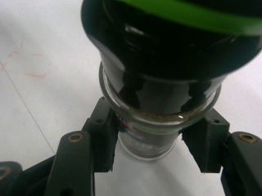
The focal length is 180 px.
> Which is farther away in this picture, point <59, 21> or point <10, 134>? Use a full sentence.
Comparing point <59, 21> with point <10, 134>, the object at greater depth is point <59, 21>.
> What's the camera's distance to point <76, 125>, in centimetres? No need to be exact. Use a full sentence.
Seen from the camera, point <76, 125> lies at a depth of 13 cm.
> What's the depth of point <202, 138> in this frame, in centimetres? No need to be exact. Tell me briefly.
From the lens, point <202, 138> is about 7 cm away.
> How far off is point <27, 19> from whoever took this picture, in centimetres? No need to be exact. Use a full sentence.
The distance from the camera to point <27, 19> comes out to 19 cm.
